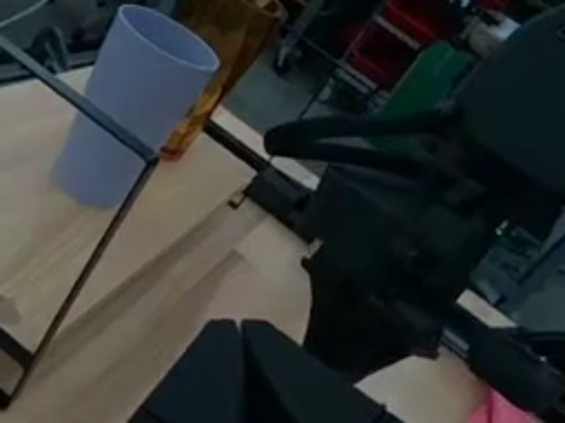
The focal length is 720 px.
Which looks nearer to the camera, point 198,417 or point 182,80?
point 198,417

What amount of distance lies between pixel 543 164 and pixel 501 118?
2.3cm

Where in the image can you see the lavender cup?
(131, 109)

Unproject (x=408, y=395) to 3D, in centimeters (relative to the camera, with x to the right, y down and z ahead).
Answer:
(10.7, 16.1, 64.4)

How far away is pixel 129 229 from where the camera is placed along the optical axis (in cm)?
51.5

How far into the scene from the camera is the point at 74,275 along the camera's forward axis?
0.436 metres

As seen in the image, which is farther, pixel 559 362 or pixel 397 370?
pixel 559 362

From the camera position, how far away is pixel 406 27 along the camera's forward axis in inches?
160.70

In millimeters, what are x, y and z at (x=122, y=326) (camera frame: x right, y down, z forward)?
(-113, 81, 494)

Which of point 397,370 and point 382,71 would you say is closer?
point 397,370

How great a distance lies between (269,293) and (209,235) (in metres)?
0.078

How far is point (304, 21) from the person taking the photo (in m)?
4.375

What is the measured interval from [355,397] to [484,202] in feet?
0.843

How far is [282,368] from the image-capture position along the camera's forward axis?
86 mm

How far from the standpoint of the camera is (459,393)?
2.300 feet

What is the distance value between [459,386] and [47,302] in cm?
44.6

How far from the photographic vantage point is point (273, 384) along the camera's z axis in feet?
0.267

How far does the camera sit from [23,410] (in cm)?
38.6
